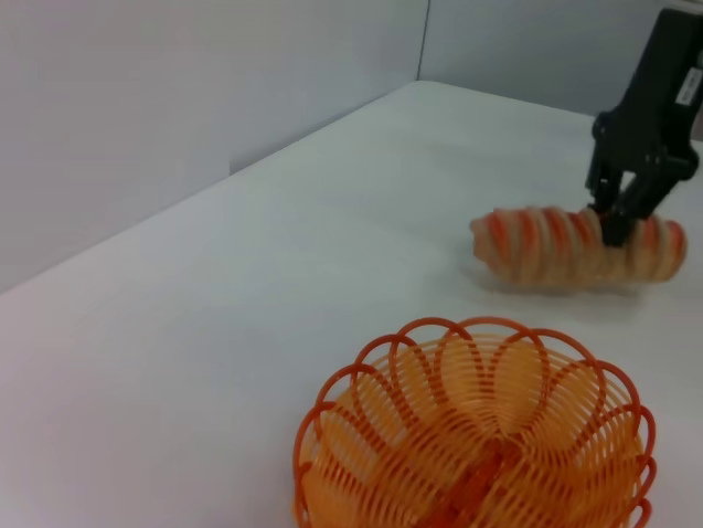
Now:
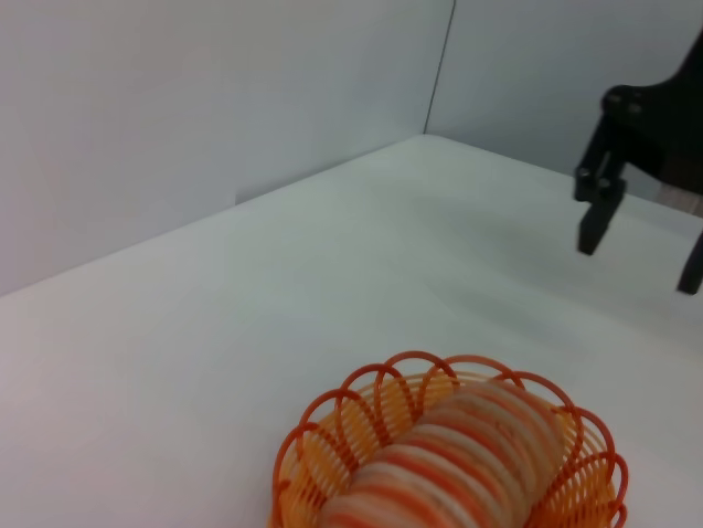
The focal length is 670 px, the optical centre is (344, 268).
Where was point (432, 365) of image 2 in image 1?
[446, 330]
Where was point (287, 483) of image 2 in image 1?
[309, 464]
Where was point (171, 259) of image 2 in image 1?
[170, 238]
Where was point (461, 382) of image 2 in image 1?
[478, 344]
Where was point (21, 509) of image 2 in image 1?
[44, 512]
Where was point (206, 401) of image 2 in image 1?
[220, 384]
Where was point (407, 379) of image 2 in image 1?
[422, 347]
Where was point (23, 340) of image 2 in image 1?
[29, 337]
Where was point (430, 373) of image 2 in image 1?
[446, 339]
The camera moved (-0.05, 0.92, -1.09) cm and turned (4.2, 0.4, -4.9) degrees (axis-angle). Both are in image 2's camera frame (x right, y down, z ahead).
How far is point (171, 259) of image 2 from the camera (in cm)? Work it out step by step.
Same point in image 1: (170, 238)
Lens distortion: small
Corrected for the turn = (170, 238) rotated by (-4.2, -0.4, 4.9) degrees = (166, 272)
Disparity in y = 272 − 259 = 13 px
Pixels from centre = 272 − 268 = 4 px
Depth = (focal length × move down − pixels from centre × move ahead) ÷ disparity = (670 × 0.92 − 4 × (-1.09)) ÷ 13 = (616.4 − (-4.36)) ÷ 13 = 620.76 ÷ 13 = 47.8 cm
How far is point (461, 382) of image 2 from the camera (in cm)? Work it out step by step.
Same point in image 1: (478, 344)
Lens distortion: small
Corrected for the turn = (478, 344) rotated by (-4.2, -0.4, 4.9) degrees = (466, 405)
Disparity in y = 405 − 382 = 23 px
Pixels from centre = 405 − 268 = 137 px
Depth = (focal length × move down − pixels from centre × move ahead) ÷ disparity = (670 × 0.92 − 137 × (-1.09)) ÷ 23 = (616.4 − (-149.33)) ÷ 23 = 765.73 ÷ 23 = 33.3 cm
